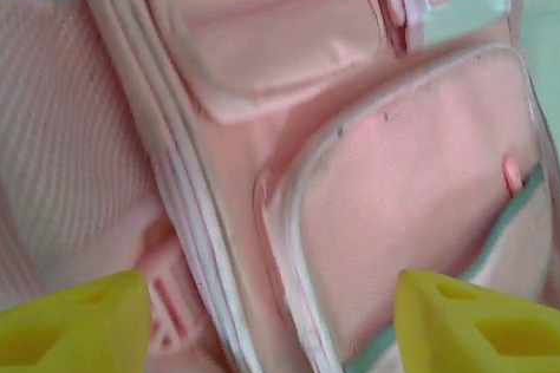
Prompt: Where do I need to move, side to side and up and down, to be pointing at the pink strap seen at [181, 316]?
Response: left by 2.9 cm; down by 5.1 cm

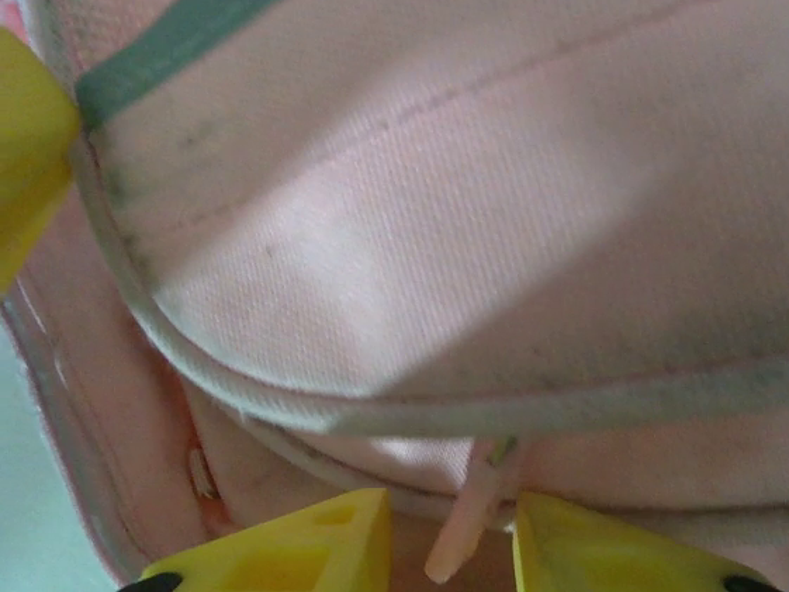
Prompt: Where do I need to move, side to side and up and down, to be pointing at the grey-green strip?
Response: left by 5.2 cm; up by 6.7 cm

